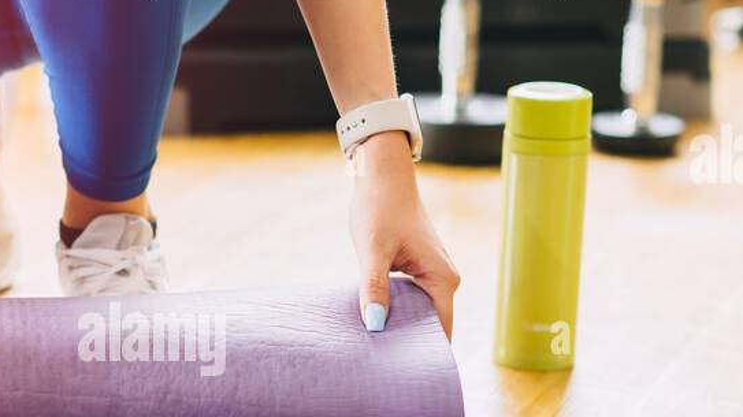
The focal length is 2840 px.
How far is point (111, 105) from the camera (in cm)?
195.2
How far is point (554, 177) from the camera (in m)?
2.098
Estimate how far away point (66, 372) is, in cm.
174.7
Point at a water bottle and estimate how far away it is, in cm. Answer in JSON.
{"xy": [542, 223], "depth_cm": 210.3}
